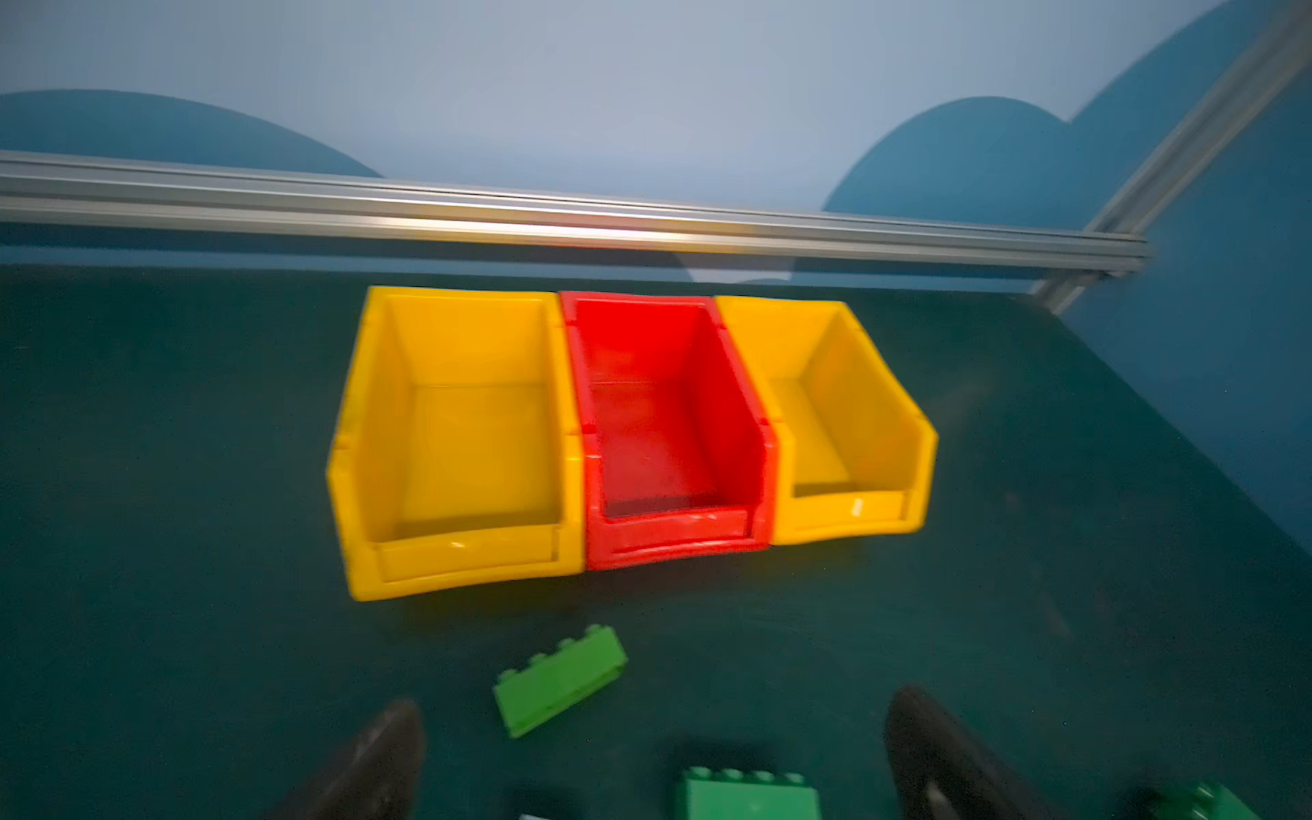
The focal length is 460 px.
Input: I'm curious how long the yellow bin at (458,448) is. Tell me briefly.
Output: Probably 6.9 in.
Input: What's the z-distance of the green brick at (535,693) from the camera? Tell me briefly.
Output: Roughly 8.6 in.
Input: Estimate the camera's range to the yellow bin at (458,448). Tell me briefly.
Output: It's 12.5 in away.
Input: how far away is the red bin at (680,456) from the camera in this shot
Tell me briefly.
Output: The camera is 13.6 in from the red bin at (680,456).
